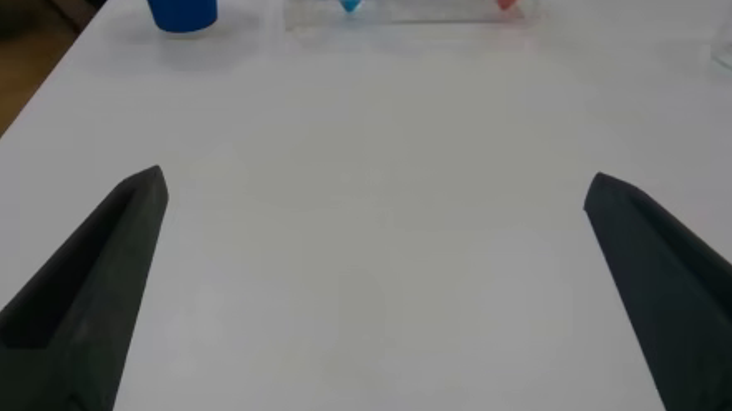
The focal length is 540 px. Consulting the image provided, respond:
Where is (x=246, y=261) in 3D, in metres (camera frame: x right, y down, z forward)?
(-0.067, 0.031, 0.297)

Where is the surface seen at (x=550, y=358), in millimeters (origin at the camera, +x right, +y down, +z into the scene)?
(87, 73, 261)

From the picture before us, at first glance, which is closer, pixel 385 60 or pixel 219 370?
pixel 219 370

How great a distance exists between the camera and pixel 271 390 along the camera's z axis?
243 mm

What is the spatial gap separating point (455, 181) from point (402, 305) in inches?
4.19

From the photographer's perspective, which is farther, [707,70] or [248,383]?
[707,70]

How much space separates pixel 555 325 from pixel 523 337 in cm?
1.9

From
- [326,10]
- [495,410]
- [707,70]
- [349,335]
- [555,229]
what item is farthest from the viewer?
[326,10]

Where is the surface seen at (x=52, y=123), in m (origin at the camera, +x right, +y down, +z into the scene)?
(-0.236, -0.062, 0.386)

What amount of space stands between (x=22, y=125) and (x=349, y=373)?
1.039ft

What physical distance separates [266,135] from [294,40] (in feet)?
0.485

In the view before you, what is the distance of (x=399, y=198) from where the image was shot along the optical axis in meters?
0.340

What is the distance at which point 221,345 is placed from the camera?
258mm

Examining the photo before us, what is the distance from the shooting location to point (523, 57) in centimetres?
47.6

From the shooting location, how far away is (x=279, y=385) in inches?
9.61

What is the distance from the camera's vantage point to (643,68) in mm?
466

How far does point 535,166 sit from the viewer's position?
1.202 feet

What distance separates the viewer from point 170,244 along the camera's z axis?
0.305 m

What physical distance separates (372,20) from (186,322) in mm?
362

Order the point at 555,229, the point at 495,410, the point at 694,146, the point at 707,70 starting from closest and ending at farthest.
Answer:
the point at 495,410, the point at 555,229, the point at 694,146, the point at 707,70

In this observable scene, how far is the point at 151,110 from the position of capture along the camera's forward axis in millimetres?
403

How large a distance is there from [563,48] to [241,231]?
0.342m
